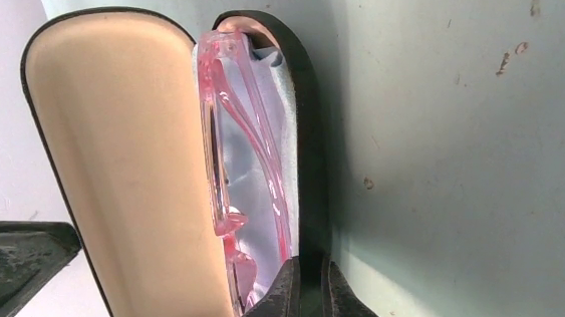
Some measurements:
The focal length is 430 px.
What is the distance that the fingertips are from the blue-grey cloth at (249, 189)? 0.036 meters
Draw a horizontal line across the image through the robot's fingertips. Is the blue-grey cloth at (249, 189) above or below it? above
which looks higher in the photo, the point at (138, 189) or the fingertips the point at (138, 189)
